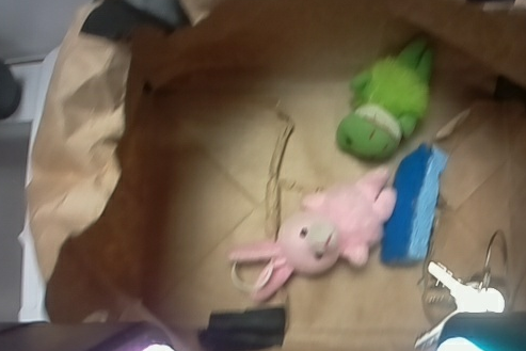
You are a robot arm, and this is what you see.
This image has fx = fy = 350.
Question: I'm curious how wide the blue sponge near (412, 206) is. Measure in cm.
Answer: 2.4 cm wide.

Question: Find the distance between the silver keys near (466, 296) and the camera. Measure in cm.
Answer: 22.8 cm from the camera.

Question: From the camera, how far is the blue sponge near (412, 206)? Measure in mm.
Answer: 211 mm or so.

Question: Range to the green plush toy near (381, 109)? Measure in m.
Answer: It's 0.217 m away.

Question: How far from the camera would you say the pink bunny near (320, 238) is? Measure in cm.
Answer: Close to 19.5 cm.

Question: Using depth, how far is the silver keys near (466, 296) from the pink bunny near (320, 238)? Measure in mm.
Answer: Around 112 mm, point to point.

